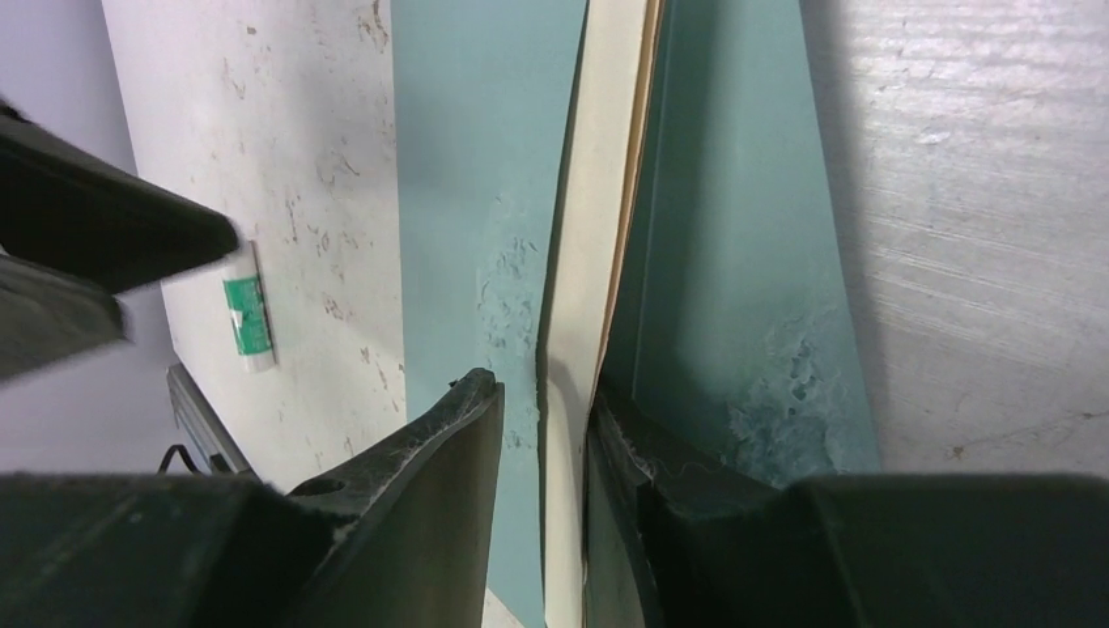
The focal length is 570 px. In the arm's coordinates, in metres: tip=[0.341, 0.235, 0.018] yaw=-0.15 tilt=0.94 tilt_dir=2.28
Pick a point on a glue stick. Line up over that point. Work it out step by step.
Glue stick: at (241, 271)
Going straight down, the gripper lands at: (545, 380)
Offset right in the image: about -0.272 m
Offset up in the image: about -0.019 m (measured in the arm's xy plane; from this camera angle, the point appears above the landing spot)
Image right, in the arm's axes = (cos(yaw), sin(yaw)) = (cos(-0.15), sin(-0.15)) = (0.989, -0.149)
Image up, in the arm's axes = (-sin(yaw), cos(yaw)) = (0.149, 0.989)
Move = offset right * image right + offset up * image up = -0.272 * (0.989, -0.149) + (-0.019) * (0.149, 0.989) = (-0.272, 0.022) m
Target = tip + move = (0.341, 0.235) + (-0.272, 0.022) = (0.069, 0.257) m
Distance to move = sqrt((-0.272)^2 + 0.022^2) = 0.273 m
Lined up already (within 0.02 m)? 0.273 >= 0.02, so no
